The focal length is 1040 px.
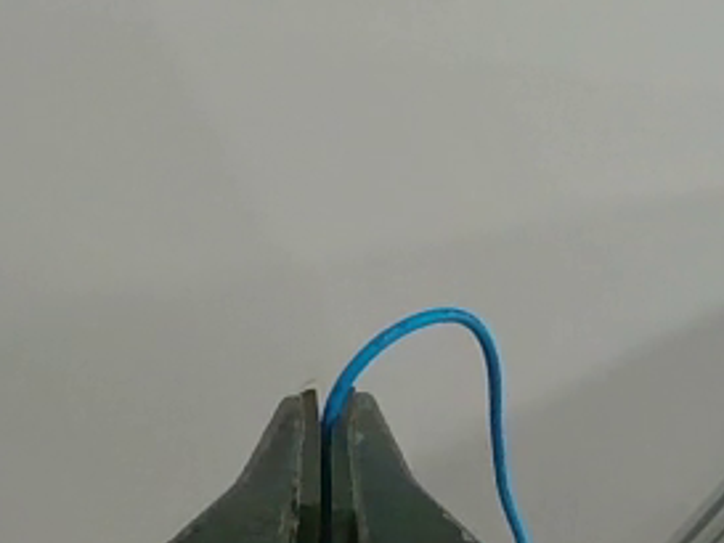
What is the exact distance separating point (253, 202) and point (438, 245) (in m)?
0.149

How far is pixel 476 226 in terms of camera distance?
2.518 feet

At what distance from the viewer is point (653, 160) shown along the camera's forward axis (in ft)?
2.585

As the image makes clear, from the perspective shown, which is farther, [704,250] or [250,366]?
[704,250]

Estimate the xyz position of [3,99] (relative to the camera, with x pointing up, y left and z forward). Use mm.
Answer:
(101, 210, 606)

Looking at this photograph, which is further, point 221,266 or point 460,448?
point 460,448

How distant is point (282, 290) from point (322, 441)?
0.620 meters

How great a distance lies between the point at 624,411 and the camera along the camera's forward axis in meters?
0.926

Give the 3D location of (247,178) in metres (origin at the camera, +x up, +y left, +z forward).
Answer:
(0.061, 0.076, 0.687)

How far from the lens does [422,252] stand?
76.4 cm

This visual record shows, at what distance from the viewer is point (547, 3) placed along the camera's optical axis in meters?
0.690

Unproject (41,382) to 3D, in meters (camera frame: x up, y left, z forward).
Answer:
(-0.077, 0.222, 0.713)

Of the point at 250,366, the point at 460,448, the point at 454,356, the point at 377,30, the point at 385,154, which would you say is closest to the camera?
the point at 377,30

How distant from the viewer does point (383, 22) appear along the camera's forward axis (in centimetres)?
65.9

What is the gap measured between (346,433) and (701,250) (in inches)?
30.70

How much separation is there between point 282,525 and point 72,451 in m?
0.696

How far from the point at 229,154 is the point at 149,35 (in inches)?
3.75

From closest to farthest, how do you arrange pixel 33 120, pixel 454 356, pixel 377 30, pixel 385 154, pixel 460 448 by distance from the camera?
pixel 33 120, pixel 377 30, pixel 385 154, pixel 454 356, pixel 460 448

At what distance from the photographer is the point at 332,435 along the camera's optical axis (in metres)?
0.125

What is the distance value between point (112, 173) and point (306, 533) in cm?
58.5

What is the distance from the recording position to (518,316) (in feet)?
2.711

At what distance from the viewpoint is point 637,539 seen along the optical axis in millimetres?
1029

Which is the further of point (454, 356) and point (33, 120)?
point (454, 356)
